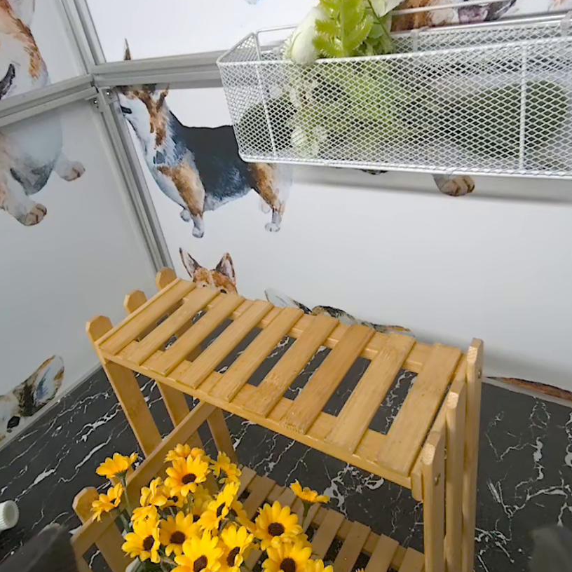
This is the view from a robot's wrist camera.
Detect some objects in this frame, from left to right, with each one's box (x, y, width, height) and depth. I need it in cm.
- yellow sunflower: [160, 513, 39, 43], 37.7 cm
- yellow sunflower: [255, 501, 46, 44], 35.1 cm

